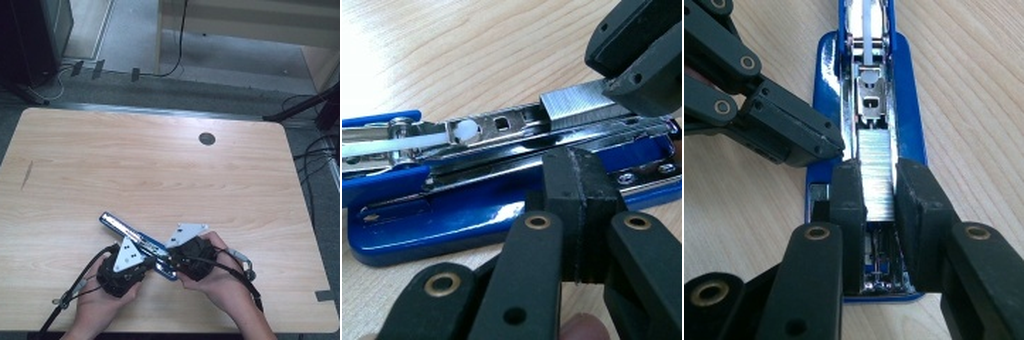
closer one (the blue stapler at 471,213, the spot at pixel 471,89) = The blue stapler at 471,213.
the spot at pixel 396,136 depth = 99 mm.
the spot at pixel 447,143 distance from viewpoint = 99 mm.
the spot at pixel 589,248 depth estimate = 63 mm.
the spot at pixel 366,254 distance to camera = 101 mm.
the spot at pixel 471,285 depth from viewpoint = 43 mm.
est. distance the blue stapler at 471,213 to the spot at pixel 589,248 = 53 mm.
